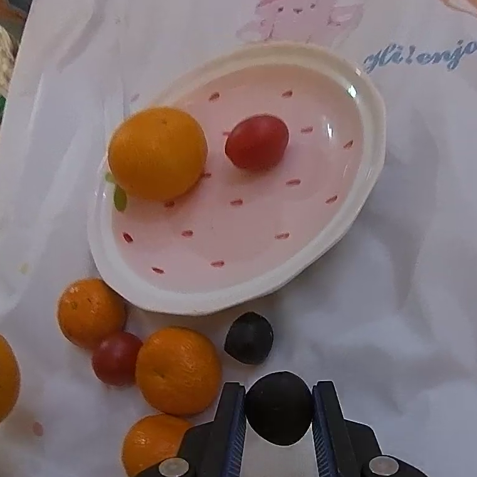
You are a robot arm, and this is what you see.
The estimated distance from the pink oval plate at pixel 326,230 to the dark grape at pixel 278,406 is 9.2 cm.
The span of the dark grape at pixel 278,406 from edge to edge is 2.3 cm.
Checking the pink oval plate against the red grape at pixel 256,141, the one with less depth is the pink oval plate.
The dark grape at pixel 278,406 has a depth from the camera of 11.4 cm.
